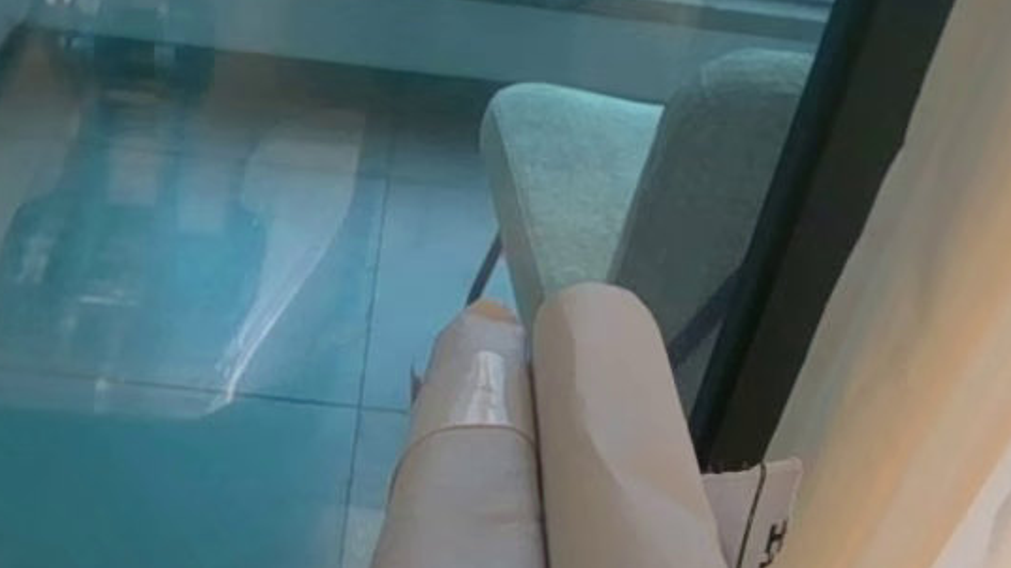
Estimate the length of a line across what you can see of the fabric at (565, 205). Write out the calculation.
True span: about 8.6 cm
Edges: (490, 181), (624, 225)
Span in the image = sqrt((624 - 490)^2 + (225 - 181)^2) = 141 px
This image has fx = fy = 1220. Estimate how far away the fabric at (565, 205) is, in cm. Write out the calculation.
Depth = focal length * true span / span in the image = 1220 * 8.6 / 141 = 74.4 cm
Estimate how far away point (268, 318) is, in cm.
79.9
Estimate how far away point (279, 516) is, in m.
0.919
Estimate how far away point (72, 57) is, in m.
0.686
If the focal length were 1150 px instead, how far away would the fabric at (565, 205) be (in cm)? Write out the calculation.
Depth = focal length * true span / span in the image = 1150 * 8.6 / 141 = 70.1 cm
